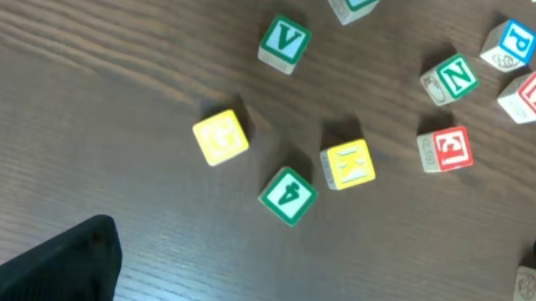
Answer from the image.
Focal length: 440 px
In the left-right direction, the red-faced cube @ [444, 145] is displaced from the claw by 3.6 inches right.
For the fingers to line up with the yellow-faced cube @ [346, 160], the hand should shift 0.6 inches right.
The gripper's remaining advance to be level with the block @ [219, 133] is 7.3 inches.
The approach depth from the fingertips to the yellow-faced cube @ [346, 160] is about 7.4 inches.
To bring the tool in line with the block @ [219, 133], nudge it left.
